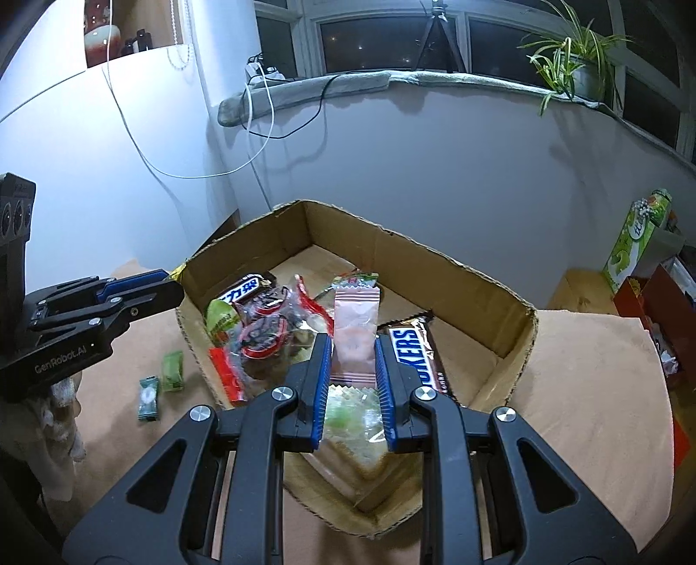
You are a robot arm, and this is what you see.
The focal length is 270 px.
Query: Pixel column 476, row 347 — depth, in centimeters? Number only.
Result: 18.9
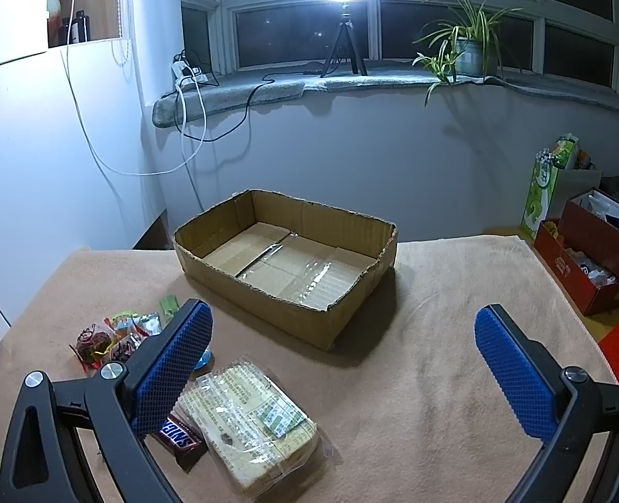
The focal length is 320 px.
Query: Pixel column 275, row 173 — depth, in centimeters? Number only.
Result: 81.4
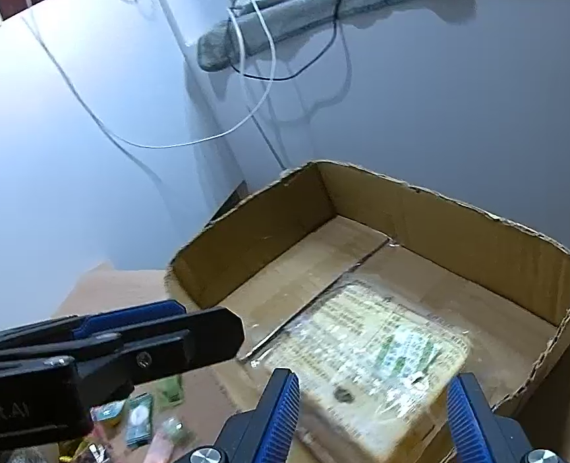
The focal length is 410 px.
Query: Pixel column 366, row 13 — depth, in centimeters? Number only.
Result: 53.8
